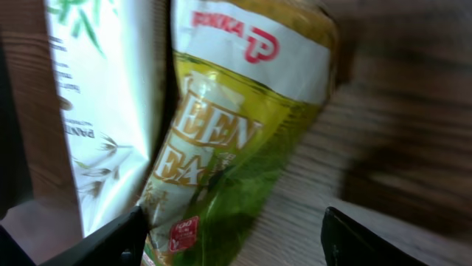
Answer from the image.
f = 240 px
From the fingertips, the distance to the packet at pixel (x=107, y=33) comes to 9.7cm.
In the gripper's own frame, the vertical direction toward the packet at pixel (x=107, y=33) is up.
